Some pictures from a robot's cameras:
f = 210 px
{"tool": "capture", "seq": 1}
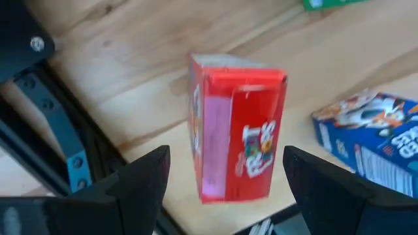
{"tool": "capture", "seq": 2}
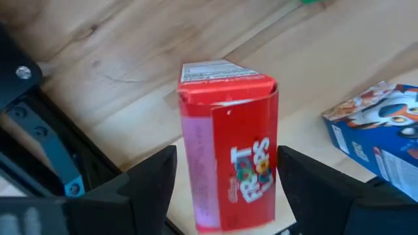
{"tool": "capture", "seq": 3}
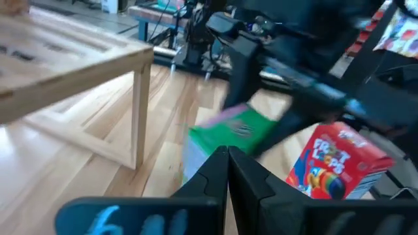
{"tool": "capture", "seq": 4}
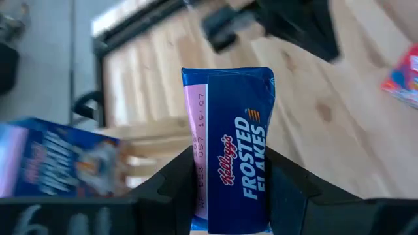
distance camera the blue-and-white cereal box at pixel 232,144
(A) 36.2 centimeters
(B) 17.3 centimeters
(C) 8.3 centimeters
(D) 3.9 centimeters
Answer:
(C) 8.3 centimeters
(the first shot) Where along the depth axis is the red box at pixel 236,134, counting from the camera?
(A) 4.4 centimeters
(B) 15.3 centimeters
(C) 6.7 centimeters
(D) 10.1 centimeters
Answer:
(D) 10.1 centimeters
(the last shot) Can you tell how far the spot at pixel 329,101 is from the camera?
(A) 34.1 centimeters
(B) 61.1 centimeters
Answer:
(A) 34.1 centimeters
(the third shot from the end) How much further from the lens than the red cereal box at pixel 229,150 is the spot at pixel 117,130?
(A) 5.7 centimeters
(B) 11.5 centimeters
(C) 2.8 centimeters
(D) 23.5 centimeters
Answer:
(B) 11.5 centimeters
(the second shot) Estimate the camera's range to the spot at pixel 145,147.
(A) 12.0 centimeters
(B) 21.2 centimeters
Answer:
(B) 21.2 centimeters
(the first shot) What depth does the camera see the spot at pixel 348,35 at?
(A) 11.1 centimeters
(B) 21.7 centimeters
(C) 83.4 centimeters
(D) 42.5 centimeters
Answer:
(B) 21.7 centimeters
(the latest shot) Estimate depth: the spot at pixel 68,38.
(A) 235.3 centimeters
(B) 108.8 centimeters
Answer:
(A) 235.3 centimeters
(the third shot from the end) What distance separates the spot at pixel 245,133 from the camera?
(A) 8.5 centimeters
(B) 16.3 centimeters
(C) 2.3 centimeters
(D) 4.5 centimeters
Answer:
(A) 8.5 centimeters
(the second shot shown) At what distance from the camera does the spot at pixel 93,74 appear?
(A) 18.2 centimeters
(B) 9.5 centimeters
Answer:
(A) 18.2 centimeters
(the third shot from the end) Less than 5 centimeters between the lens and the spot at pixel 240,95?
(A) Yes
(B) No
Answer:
(B) No
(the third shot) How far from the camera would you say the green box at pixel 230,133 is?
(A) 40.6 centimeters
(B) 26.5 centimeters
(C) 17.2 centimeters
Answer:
(C) 17.2 centimeters
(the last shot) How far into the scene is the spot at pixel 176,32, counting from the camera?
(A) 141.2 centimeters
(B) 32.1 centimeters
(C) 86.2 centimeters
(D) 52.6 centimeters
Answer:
(D) 52.6 centimeters
